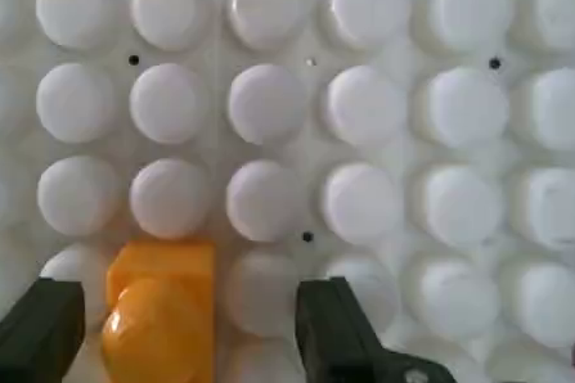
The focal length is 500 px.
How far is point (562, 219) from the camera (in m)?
0.155
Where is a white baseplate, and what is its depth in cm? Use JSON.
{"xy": [382, 127], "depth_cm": 15.9}
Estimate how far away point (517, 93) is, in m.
0.159
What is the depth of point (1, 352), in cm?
10.0
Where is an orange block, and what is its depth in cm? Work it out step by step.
Location: (157, 336)
Edges: (102, 338), (212, 338)
Apparent size = 212 - 102 = 110 px
True size ~ 3.0 cm
Distance from the camera = focal length * true size / apparent size = 500 * 3.0 / 110 = 13.6 cm
